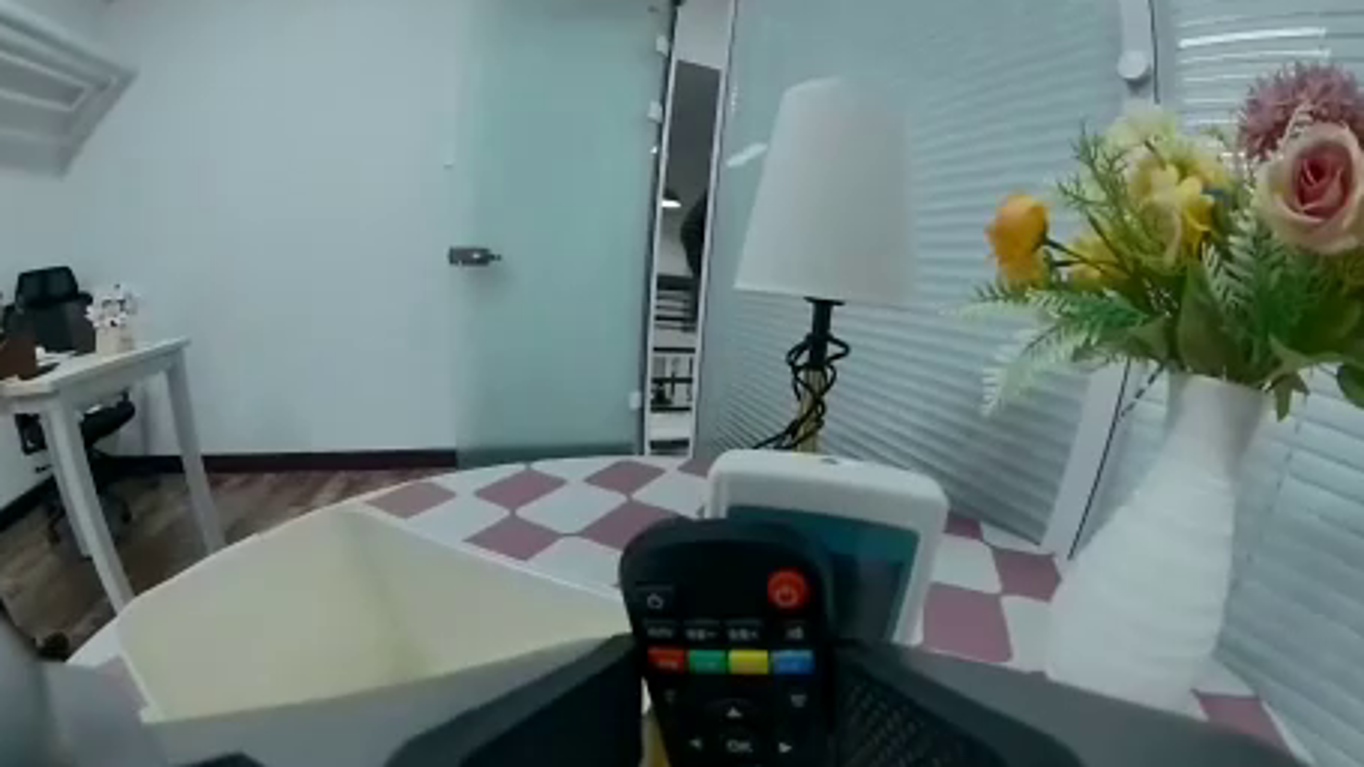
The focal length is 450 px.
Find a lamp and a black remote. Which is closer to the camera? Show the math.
Lamp: at (825, 235), depth ≈ 31.3 cm
Black remote: at (726, 603), depth ≈ 8.9 cm
Comparison: 8.9 < 31.3
Closer: black remote
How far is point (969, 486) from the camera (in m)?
0.505
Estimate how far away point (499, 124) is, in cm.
165.5
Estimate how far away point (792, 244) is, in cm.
32.4
